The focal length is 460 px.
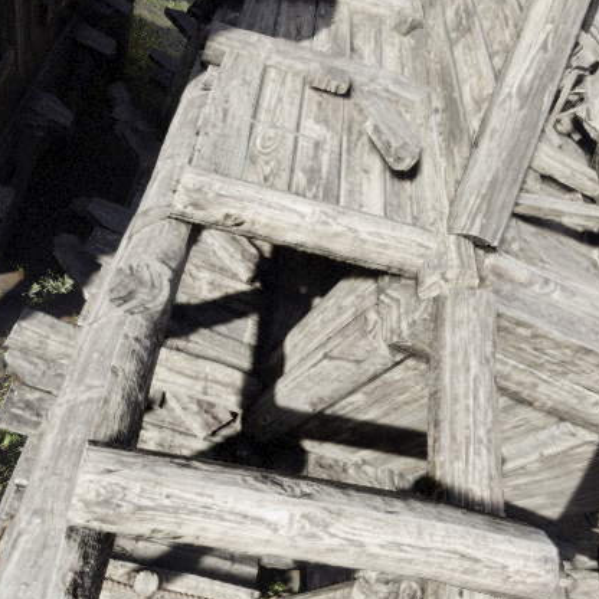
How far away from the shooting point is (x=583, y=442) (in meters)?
4.93

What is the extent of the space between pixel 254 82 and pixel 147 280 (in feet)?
8.02

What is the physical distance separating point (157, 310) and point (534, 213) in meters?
3.86

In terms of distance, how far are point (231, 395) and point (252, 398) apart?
0.29 m

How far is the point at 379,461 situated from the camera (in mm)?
5951

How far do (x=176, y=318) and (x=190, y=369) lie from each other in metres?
0.77

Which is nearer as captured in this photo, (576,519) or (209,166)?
(209,166)

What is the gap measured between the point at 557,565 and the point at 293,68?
479 cm

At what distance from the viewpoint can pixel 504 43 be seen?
449 cm

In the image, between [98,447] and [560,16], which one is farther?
[560,16]

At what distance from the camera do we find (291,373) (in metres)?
4.88

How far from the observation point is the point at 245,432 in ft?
17.7

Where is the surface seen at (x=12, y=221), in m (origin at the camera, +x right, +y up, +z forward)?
(-4.59, 1.25, 6.98)

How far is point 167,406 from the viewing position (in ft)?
17.2

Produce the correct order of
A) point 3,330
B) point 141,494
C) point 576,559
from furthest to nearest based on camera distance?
point 576,559 > point 3,330 > point 141,494

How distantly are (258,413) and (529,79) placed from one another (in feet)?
12.8

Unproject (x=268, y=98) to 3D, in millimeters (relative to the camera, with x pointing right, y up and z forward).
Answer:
(-336, 1904, 4686)

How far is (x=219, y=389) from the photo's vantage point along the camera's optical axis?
5.48 m

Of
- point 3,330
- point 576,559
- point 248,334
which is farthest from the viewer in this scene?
point 576,559

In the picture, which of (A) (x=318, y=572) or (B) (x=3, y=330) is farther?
(B) (x=3, y=330)

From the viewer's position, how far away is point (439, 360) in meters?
3.49

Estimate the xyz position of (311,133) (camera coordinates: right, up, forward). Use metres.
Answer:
(0.08, 1.52, 4.55)

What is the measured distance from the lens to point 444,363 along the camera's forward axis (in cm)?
344
